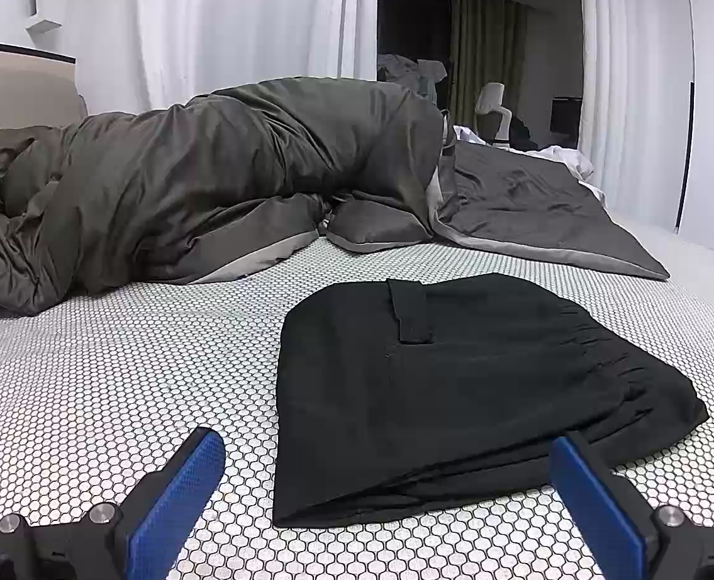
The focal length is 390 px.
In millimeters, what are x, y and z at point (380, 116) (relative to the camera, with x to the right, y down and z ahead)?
(48, -405, 840)

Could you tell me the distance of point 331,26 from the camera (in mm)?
1610

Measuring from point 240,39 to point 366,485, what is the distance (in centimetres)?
212.6

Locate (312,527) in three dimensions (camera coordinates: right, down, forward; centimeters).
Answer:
(-2.7, 13.1, 18.7)

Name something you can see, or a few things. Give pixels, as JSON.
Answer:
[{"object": "honeycomb-patterned bed", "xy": [82, 402]}]

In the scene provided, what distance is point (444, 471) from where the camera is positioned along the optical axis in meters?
0.213

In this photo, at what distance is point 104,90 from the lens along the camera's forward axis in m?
1.608

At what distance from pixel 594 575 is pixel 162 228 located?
671 mm

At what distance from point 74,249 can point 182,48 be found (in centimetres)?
162.8

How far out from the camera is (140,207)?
1.881 ft

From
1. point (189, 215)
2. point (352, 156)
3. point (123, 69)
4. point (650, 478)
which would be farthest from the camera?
point (123, 69)

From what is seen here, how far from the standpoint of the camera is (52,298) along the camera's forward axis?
20.74 inches

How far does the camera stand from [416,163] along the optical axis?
2.675 feet

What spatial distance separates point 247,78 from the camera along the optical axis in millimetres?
1731

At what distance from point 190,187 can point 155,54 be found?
1.621 m

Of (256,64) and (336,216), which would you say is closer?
(336,216)

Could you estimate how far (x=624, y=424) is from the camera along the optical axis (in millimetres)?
228

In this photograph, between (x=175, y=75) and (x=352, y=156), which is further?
(x=175, y=75)
